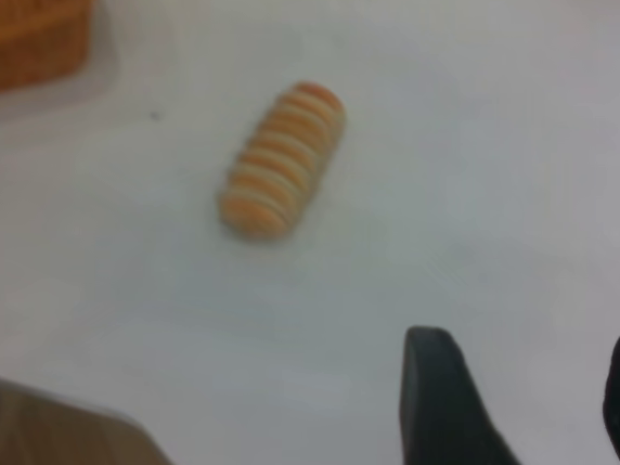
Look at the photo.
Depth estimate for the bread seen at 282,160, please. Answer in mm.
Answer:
489 mm.
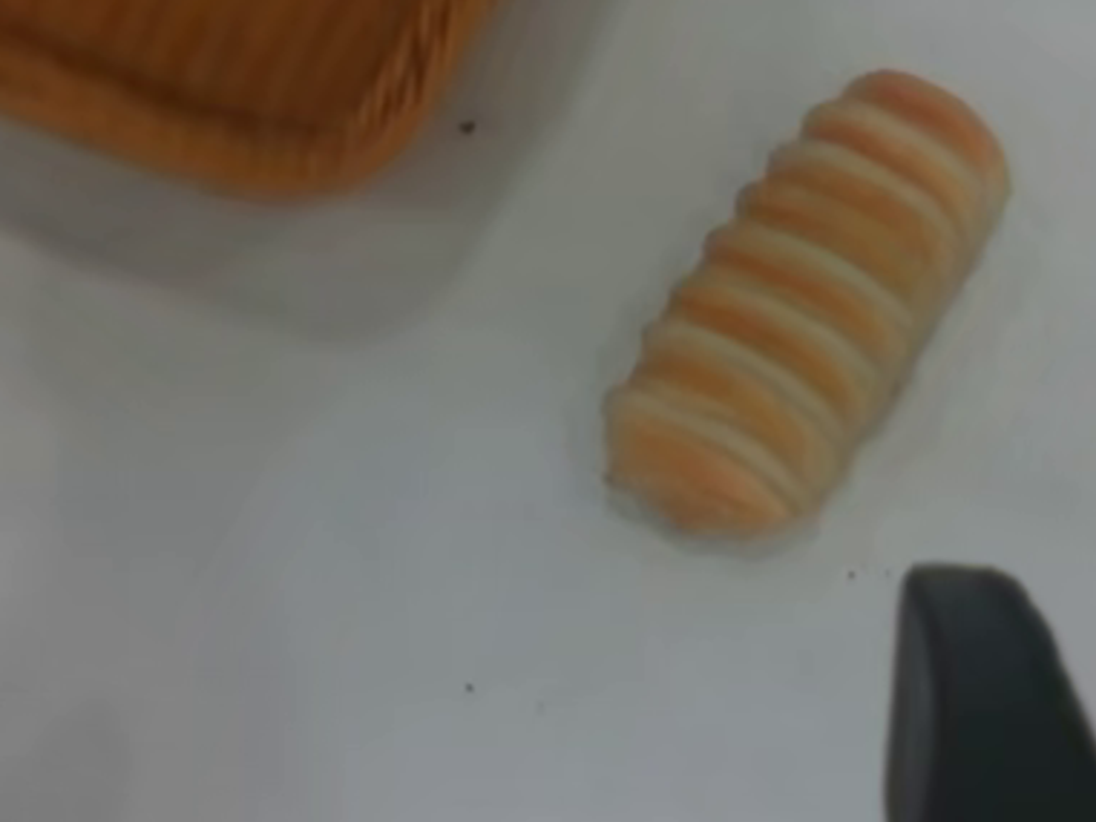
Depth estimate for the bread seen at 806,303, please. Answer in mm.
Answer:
451 mm.
